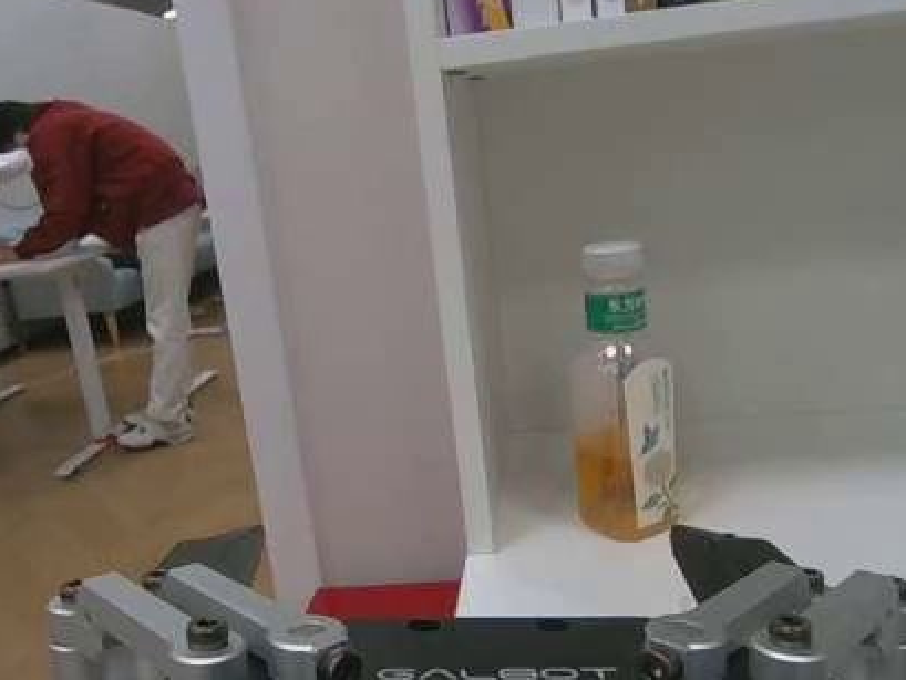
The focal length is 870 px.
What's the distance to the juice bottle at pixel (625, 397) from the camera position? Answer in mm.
around 574 mm
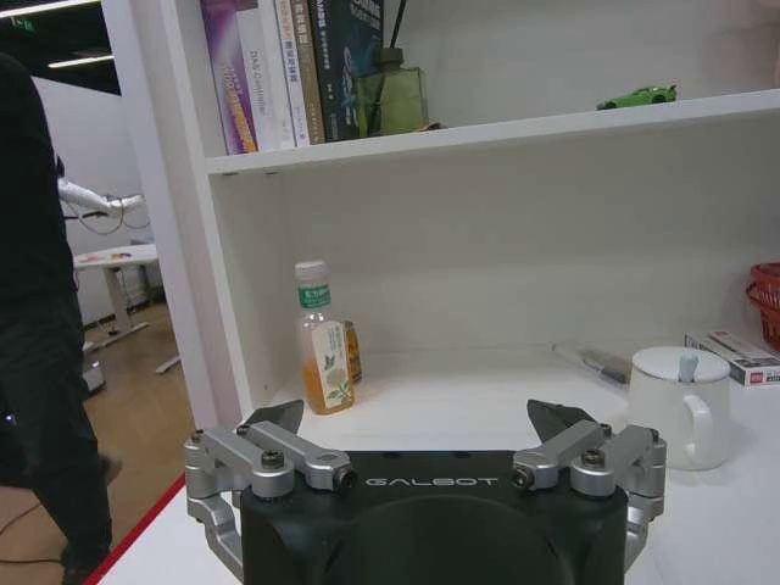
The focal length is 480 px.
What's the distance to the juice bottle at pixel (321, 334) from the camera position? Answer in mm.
around 619 mm
